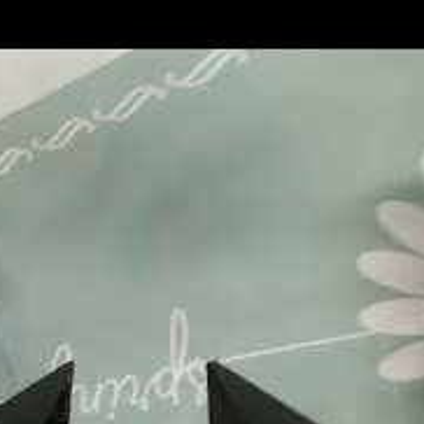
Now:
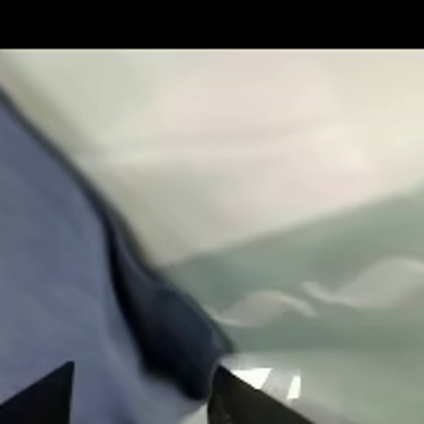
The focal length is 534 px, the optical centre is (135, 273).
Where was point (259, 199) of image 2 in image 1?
out of view
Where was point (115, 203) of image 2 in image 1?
out of view
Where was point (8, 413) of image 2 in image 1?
on the gripper
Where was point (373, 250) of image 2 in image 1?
out of view
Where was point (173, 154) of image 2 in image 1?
out of view
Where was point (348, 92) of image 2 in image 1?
out of view
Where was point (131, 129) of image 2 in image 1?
out of view
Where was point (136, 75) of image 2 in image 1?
out of view
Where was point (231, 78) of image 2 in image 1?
out of view
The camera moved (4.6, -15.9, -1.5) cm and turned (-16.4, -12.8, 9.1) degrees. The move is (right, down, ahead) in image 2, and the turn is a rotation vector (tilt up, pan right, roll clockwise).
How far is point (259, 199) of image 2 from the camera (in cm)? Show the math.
Same point in image 1: out of view, so can't triangulate
Depth: about 14.2 cm
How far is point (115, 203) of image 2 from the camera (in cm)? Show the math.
Same point in image 1: out of view, so can't triangulate
Depth: about 17.1 cm
